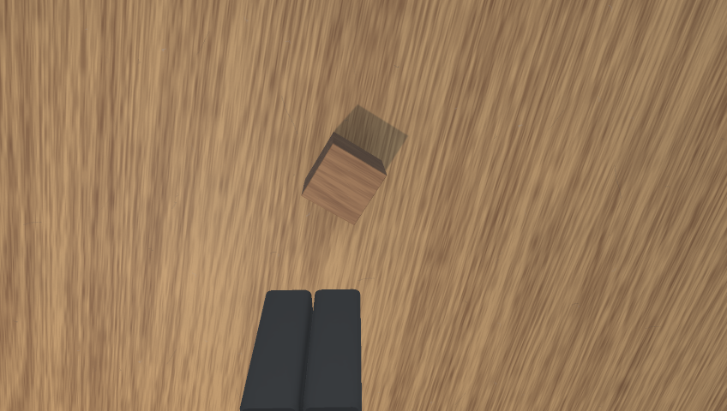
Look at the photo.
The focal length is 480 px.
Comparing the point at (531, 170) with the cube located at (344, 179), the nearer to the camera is the cube located at (344, 179).
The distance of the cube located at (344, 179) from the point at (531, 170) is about 111 millimeters.
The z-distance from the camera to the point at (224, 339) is 298 millimeters.
